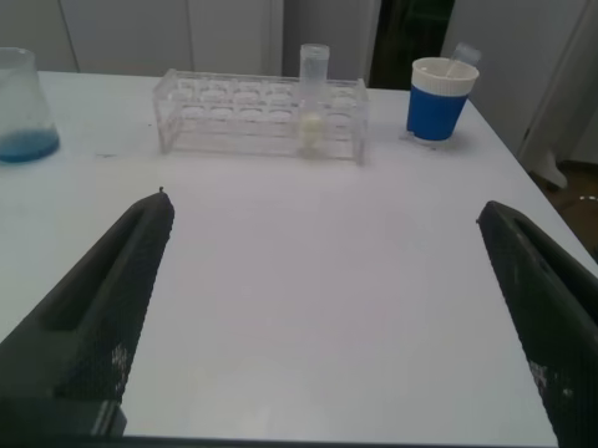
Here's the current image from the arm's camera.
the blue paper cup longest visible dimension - 4 in.
